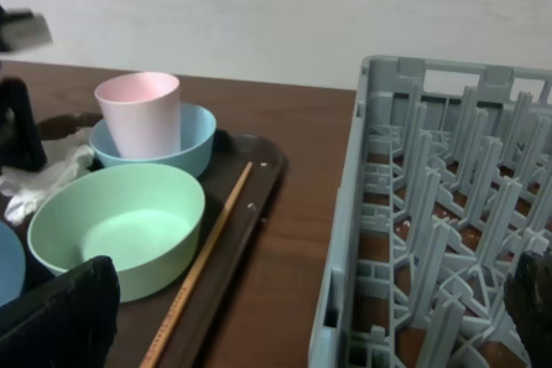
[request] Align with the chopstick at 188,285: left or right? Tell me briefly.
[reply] The chopstick at 188,285? left.
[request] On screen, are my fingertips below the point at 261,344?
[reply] No.
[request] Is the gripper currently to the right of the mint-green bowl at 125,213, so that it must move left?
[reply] Yes
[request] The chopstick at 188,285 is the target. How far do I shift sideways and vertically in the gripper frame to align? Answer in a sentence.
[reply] The in-plane displacement from the gripper axis to the chopstick at 188,285 amounts to 3.3 inches to the left and 5.5 inches down.
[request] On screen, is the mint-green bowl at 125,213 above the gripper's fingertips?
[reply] Yes.
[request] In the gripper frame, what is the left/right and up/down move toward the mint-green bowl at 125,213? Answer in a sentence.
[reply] Go 6.1 inches to the left and 4.9 inches down.
